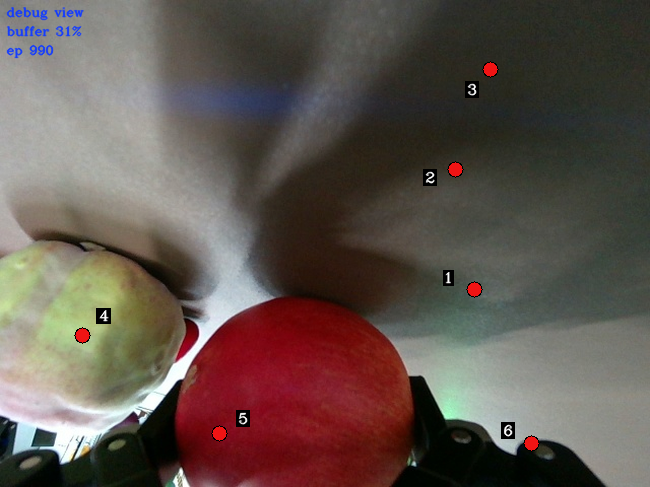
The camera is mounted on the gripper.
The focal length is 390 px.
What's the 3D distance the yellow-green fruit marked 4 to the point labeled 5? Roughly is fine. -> 0.06 metres
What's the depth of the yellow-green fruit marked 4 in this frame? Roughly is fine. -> 0.13 metres
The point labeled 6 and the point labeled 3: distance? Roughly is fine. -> 0.10 metres
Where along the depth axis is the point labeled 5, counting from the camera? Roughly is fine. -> 0.11 metres
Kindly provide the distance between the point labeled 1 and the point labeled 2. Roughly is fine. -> 0.05 metres
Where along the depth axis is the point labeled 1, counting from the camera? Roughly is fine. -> 0.11 metres
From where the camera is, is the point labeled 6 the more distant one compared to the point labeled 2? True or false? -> True
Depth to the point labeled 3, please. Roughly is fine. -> 0.06 metres
